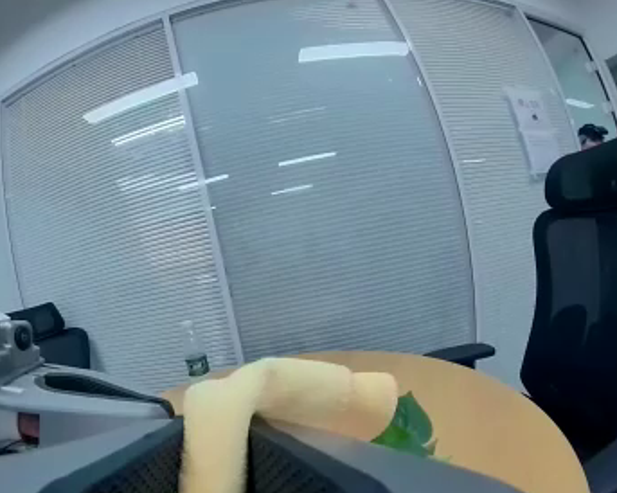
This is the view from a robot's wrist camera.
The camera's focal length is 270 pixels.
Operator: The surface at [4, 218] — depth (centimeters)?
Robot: Around 87.6 cm.
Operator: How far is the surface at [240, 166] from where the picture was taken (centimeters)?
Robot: Maybe 111.9 cm.
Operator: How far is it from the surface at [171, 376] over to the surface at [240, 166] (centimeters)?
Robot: 98.4 cm
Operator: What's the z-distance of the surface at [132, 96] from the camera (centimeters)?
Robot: Around 104.9 cm.
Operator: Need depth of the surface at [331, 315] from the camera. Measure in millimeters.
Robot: Maybe 1156 mm.
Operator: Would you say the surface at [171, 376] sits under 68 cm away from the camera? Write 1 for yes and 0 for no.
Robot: 0
